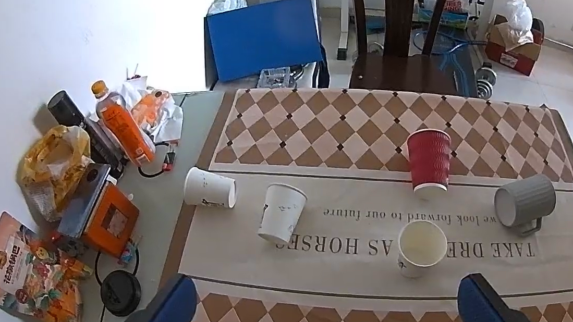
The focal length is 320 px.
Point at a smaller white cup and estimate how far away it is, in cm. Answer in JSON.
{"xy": [211, 189], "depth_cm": 56.0}
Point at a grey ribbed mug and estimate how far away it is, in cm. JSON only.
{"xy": [524, 201], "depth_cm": 48.9}
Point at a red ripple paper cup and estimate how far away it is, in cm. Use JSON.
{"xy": [428, 147], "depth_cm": 56.3}
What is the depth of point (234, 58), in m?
1.198
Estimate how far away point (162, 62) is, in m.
0.870
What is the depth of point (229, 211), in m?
0.597
